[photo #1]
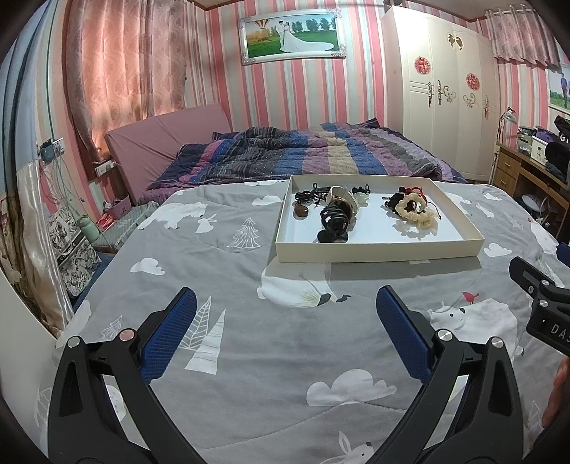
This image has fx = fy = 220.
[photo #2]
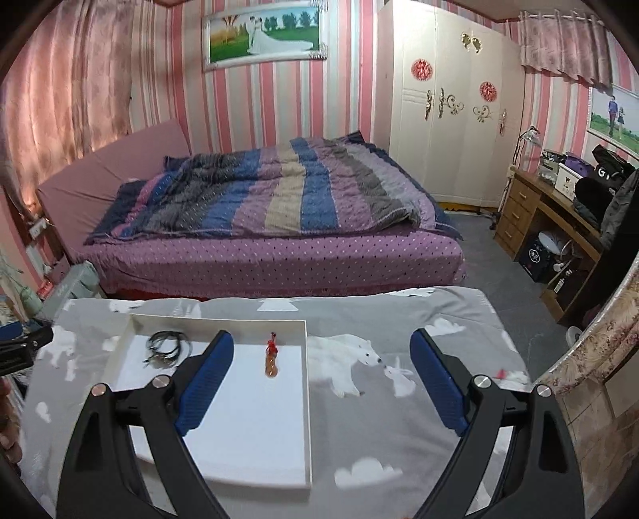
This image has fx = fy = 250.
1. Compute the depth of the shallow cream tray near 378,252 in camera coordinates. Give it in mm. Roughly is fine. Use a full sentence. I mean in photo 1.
Looking through the camera, the shallow cream tray near 378,252 is about 266 millimeters away.
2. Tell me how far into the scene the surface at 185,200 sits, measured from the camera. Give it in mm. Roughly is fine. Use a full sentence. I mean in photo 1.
The distance from the camera to the surface at 185,200 is 495 millimeters.
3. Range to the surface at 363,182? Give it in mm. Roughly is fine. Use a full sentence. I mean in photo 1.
Relative to the camera, the surface at 363,182 sits at a depth of 450 millimeters.
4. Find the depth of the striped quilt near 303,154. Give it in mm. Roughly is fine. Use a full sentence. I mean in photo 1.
The range from the camera to the striped quilt near 303,154 is 1487 millimeters.
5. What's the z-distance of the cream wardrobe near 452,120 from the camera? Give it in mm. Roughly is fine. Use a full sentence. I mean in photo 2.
Measured from the camera, the cream wardrobe near 452,120 is 1797 millimeters away.
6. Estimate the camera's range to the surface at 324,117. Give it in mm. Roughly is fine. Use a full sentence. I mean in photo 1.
Seen from the camera, the surface at 324,117 lies at a depth of 2637 millimeters.
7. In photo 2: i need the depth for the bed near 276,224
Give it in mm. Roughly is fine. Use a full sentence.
The photo places the bed near 276,224 at a depth of 1059 millimeters.
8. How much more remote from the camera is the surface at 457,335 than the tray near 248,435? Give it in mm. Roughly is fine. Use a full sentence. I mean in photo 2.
The camera's distance to the surface at 457,335 is greater than its distance to the tray near 248,435 by 116 millimeters.
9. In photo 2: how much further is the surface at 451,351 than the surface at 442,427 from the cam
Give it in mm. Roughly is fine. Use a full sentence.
The depth gap between the surface at 442,427 and the farther surface at 451,351 is 94 millimeters.
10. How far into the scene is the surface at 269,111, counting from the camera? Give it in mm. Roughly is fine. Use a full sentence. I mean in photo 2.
The surface at 269,111 sits 2262 millimeters from the camera.
